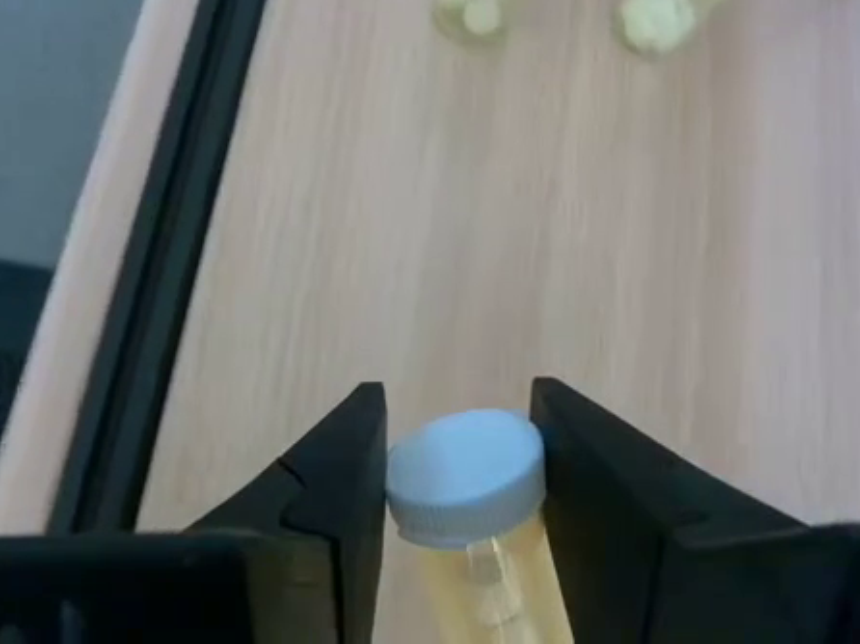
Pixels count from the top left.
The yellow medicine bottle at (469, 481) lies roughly 2.0 centimetres from the fingertips.
